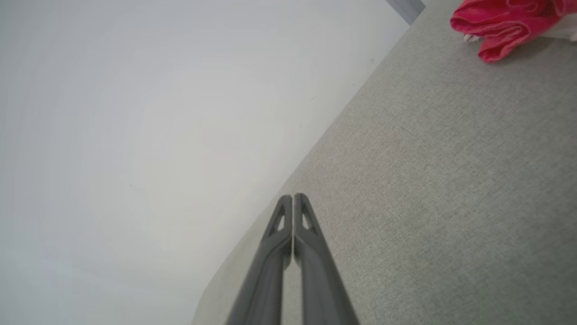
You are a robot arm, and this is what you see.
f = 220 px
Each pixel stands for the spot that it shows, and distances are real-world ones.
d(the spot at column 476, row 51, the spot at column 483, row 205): 6 in
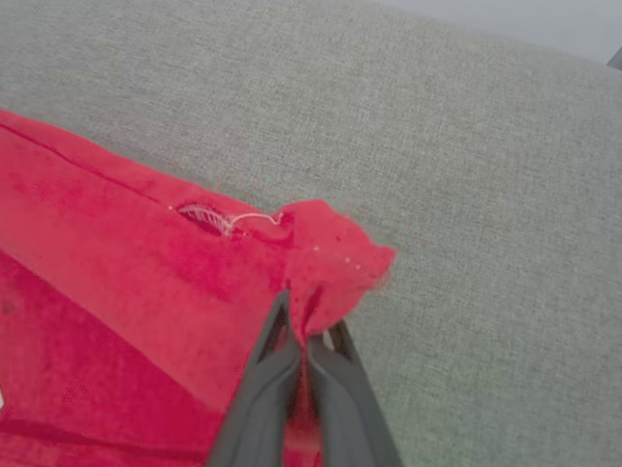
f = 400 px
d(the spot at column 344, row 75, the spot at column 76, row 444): 9 in
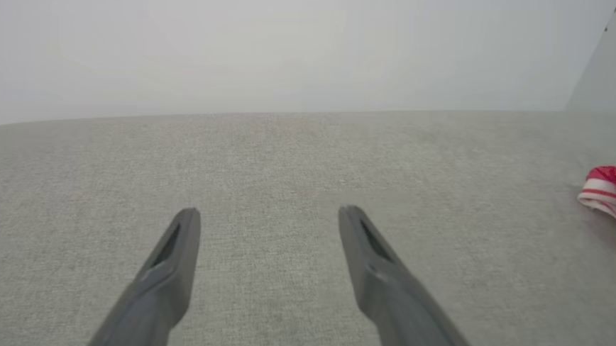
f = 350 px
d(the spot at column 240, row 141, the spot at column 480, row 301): 9 in
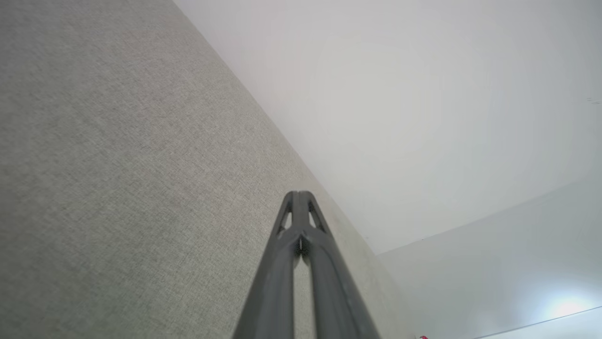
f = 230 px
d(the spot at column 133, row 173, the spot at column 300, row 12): 19 in
